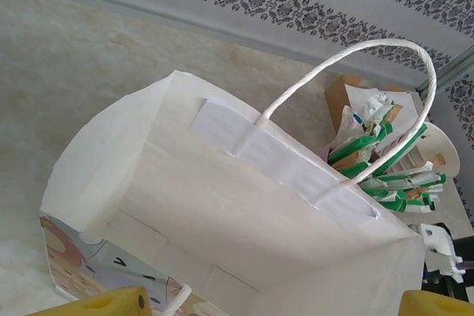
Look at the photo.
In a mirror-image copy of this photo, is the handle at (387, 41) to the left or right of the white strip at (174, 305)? left
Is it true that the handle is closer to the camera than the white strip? no
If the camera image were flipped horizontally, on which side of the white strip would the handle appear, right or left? left
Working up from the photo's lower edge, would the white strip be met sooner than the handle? yes
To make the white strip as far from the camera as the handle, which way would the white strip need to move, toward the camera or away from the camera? away from the camera
